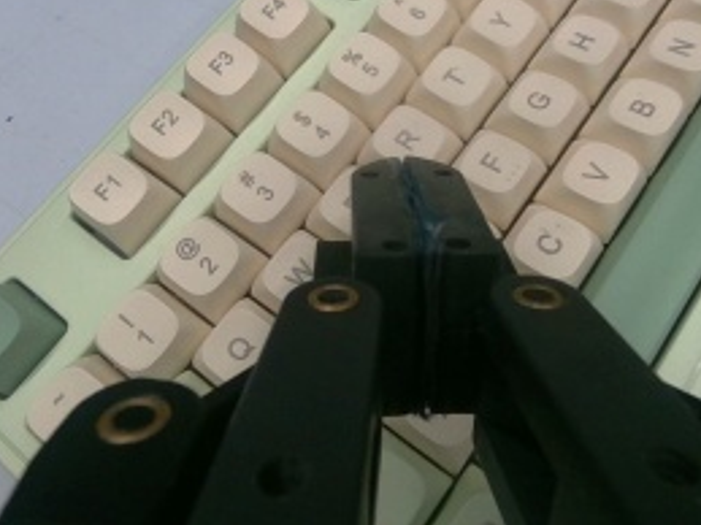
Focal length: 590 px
proximity winner the point at (453, 345) vs the point at (301, 136): The point at (453, 345)
deeper object, the point at (174, 152) vs the point at (31, 63): The point at (31, 63)
real distance the point at (453, 345) to the point at (52, 269): 10 cm
estimated 3D distance, the point at (174, 152) to the point at (301, 136): 3 cm
the point at (152, 231) to the point at (31, 63) dist: 11 cm
distance from camera to the point at (185, 120): 13 cm
the point at (52, 269) range from camera: 13 cm
